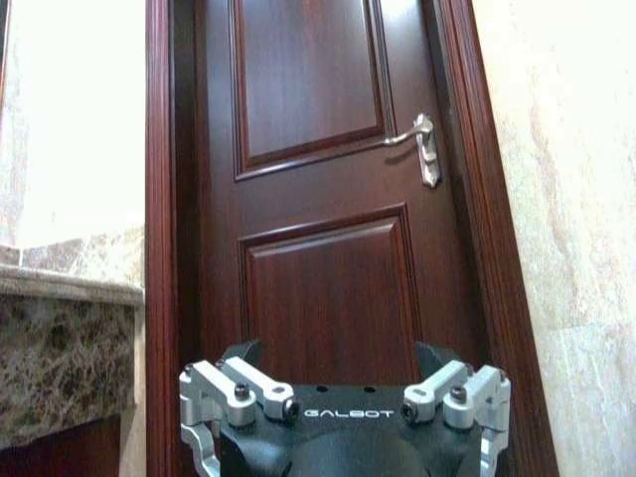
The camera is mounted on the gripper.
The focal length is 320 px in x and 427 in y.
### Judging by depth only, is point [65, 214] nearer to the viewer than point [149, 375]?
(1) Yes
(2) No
2

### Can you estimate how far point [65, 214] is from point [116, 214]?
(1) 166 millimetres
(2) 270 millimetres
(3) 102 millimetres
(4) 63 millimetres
1

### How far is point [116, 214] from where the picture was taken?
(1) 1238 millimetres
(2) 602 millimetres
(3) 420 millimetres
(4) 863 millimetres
4

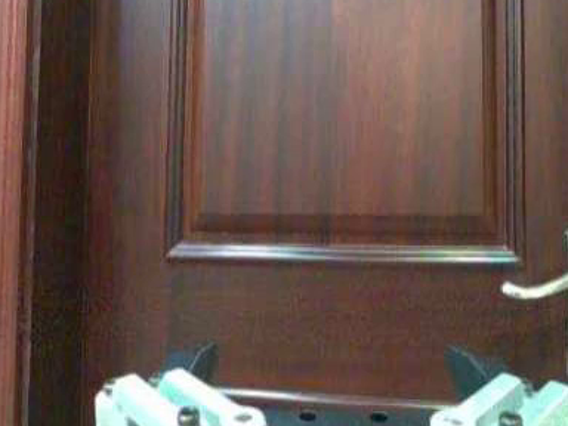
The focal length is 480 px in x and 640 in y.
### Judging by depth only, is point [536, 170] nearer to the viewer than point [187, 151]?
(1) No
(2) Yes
2

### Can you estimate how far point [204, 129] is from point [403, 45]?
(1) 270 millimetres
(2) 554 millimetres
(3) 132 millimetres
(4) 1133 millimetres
1

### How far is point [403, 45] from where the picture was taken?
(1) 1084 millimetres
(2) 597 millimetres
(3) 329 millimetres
2

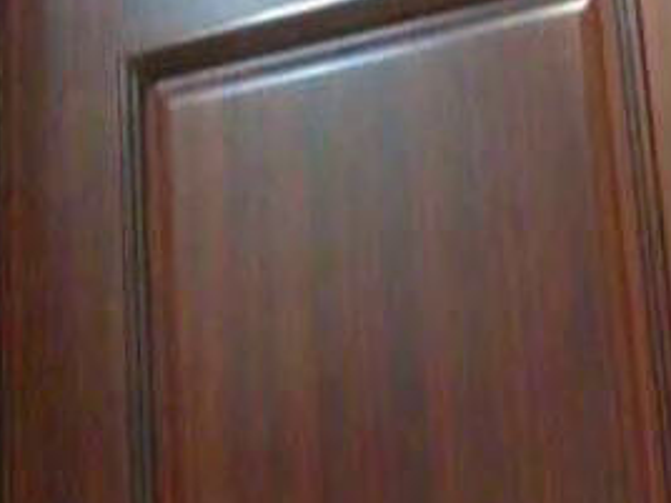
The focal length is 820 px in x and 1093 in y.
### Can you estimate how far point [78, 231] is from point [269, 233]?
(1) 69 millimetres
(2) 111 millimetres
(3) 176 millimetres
3

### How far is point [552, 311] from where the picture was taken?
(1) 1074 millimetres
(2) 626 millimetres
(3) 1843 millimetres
2

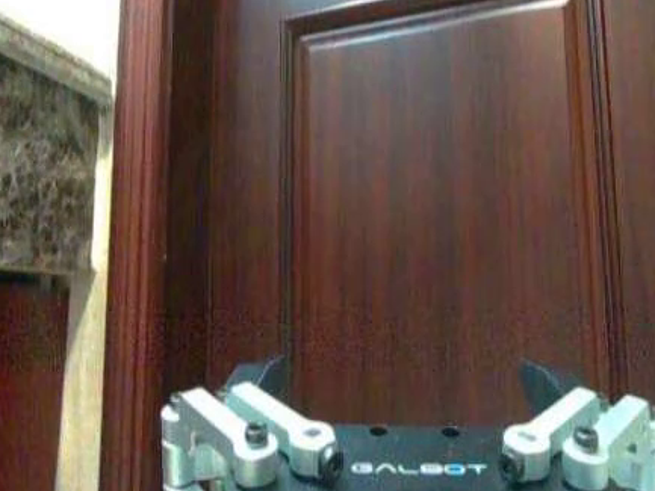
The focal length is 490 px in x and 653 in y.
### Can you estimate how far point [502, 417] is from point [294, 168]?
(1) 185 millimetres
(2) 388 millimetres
2

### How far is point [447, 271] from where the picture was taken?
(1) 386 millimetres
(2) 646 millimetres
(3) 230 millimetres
2

